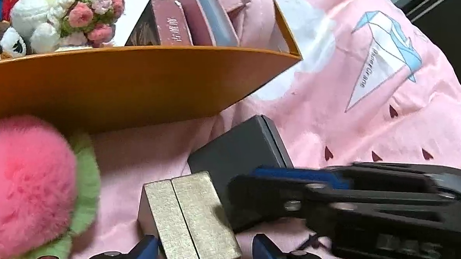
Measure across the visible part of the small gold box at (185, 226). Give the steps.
True size ≈ 3.8 cm
Endpoints: (156, 236), (224, 214)
Apparent size = sqrt((224 - 156)^2 + (236 - 214)^2) = 71 px
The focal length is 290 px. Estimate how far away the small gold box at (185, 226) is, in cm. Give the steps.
Distance from the camera = focal length * true size / apparent size = 290 * 3.8 / 71 = 15.5 cm
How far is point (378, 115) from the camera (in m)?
0.275
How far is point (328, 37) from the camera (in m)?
0.261
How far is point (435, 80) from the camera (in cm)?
26.2
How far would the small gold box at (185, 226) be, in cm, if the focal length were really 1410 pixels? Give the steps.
Distance from the camera = focal length * true size / apparent size = 1410 * 3.8 / 71 = 75.5 cm
